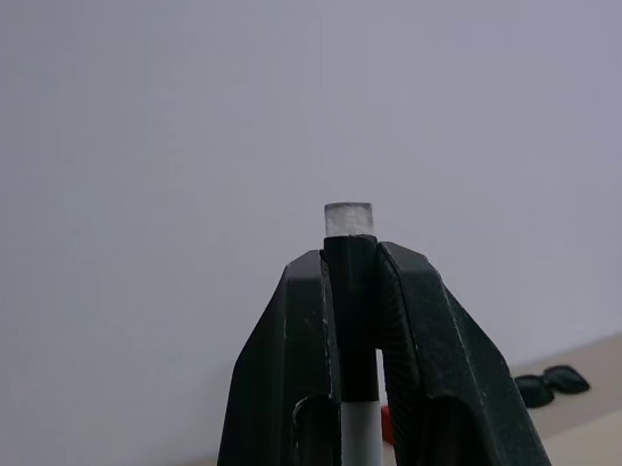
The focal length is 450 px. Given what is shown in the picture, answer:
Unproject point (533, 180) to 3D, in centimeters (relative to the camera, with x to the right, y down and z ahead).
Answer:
(38.9, -9.3, 78.0)

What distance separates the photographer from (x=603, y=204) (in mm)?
848

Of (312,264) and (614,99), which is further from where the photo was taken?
(614,99)

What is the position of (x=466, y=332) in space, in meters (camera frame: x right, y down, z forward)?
(0.024, 0.015, 0.068)

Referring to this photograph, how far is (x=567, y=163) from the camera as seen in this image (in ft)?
2.649

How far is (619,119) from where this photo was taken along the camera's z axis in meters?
0.850

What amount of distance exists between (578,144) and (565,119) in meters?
0.054

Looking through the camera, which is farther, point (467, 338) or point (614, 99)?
point (614, 99)

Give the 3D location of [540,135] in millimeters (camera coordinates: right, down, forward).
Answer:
(404, -171, 783)

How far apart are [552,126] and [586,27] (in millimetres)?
201

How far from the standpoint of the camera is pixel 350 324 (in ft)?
0.291

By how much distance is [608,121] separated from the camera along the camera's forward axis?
0.840 metres

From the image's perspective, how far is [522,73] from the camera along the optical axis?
763mm

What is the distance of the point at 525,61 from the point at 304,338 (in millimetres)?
849

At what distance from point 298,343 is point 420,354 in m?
0.017

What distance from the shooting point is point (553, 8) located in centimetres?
77.8

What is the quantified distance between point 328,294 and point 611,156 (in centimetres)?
97.0

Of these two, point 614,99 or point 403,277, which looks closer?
point 403,277

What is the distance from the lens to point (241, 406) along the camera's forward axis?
6.4cm

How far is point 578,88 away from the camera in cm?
80.7
